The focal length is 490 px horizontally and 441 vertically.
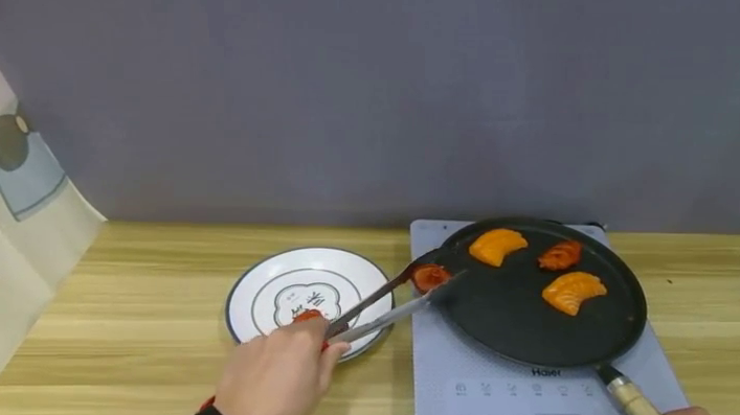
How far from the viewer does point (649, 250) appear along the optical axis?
0.704m

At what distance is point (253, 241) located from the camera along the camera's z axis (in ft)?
2.402

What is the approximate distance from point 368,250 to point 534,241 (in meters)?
0.234

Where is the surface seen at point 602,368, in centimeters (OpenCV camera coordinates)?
(23.3, 18.0, 46.3)

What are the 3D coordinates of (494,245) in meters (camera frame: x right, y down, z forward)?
(0.160, 0.054, 0.613)

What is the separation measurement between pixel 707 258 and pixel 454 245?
41.6 centimetres

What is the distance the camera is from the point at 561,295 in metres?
0.547

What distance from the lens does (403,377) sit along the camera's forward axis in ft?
1.756

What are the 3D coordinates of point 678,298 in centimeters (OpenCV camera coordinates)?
(42.5, 14.1, 63.2)

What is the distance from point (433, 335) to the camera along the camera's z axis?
0.522m

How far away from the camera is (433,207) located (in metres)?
0.690

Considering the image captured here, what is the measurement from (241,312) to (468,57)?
0.417m

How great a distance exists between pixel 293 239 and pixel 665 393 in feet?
1.697

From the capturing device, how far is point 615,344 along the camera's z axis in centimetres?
50.9

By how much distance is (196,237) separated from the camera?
0.725m

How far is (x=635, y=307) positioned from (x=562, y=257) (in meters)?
0.105

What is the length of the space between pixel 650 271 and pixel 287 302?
0.515 meters

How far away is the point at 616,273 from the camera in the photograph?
584 mm
